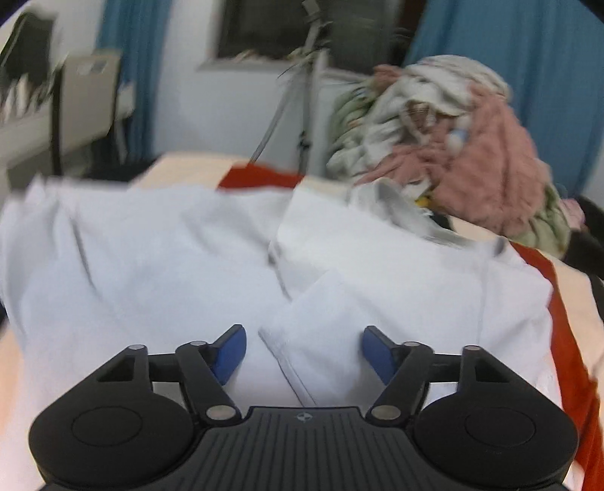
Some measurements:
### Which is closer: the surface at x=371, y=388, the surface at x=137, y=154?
surface at x=371, y=388

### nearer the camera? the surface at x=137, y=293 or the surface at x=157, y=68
surface at x=137, y=293

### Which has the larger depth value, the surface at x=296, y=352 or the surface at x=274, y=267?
surface at x=274, y=267

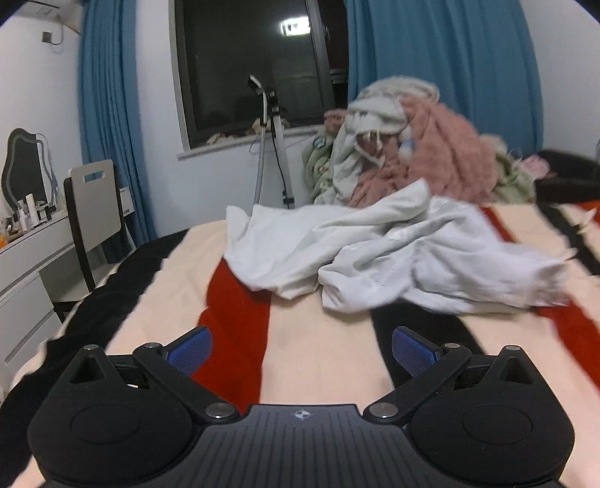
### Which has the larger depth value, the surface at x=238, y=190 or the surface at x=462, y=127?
surface at x=238, y=190

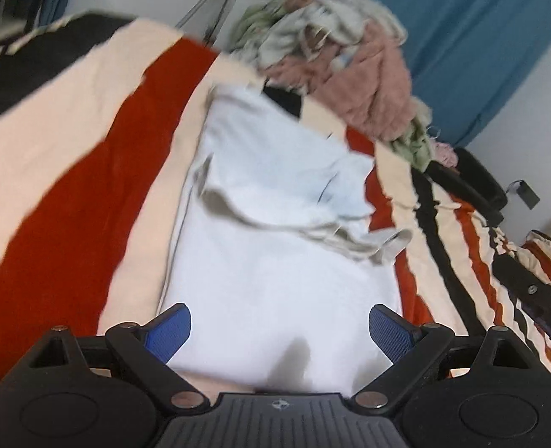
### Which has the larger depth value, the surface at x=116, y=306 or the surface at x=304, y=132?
surface at x=304, y=132

